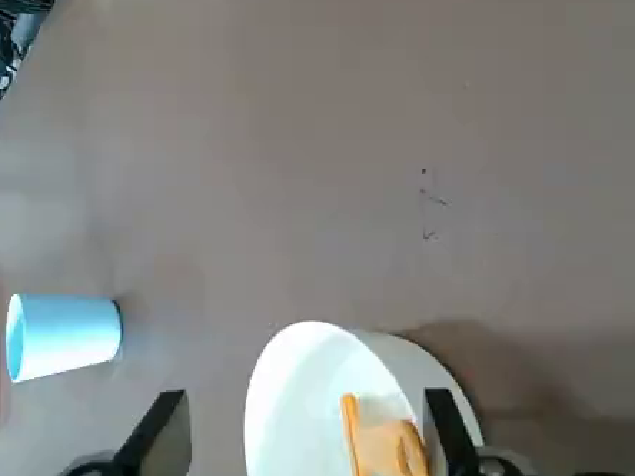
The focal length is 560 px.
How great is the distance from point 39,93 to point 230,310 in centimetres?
58.3

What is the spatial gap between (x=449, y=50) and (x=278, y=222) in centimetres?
14.7

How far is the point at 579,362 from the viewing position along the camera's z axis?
19.0 cm

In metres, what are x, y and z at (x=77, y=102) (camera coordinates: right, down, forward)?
(-0.277, -0.158, 0.643)

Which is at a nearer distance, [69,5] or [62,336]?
[62,336]

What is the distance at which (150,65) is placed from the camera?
480 mm

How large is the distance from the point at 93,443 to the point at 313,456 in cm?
40.4

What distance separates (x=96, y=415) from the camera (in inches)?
22.98

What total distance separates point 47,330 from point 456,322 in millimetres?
378

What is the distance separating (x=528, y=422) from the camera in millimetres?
206

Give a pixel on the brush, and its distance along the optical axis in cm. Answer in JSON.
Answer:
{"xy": [381, 446], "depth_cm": 23.2}

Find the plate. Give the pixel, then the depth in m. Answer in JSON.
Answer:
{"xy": [311, 423], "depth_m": 0.274}

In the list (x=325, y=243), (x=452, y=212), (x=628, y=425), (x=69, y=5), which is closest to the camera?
(x=628, y=425)

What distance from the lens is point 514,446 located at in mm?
210

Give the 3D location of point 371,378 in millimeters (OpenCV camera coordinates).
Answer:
(25, 65, 259)

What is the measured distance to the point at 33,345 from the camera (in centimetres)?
46.6

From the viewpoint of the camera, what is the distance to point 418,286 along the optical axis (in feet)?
0.811

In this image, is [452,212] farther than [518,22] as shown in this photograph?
Yes

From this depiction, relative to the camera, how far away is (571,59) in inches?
7.47
